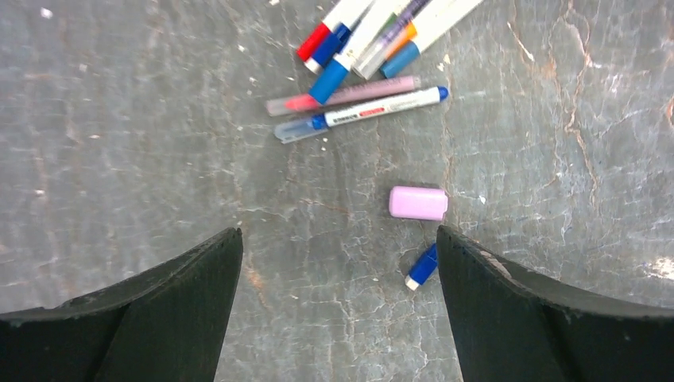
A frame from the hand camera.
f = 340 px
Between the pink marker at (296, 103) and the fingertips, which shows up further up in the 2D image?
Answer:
The pink marker at (296, 103)
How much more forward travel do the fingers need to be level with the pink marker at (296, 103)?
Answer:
14.2 cm
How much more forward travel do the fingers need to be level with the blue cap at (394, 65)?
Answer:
15.3 cm
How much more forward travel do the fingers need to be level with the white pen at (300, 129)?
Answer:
13.0 cm
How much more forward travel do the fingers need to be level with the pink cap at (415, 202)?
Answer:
7.5 cm
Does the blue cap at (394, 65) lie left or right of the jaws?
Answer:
Right
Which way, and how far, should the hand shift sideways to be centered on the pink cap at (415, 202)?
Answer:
5.7 cm to the right
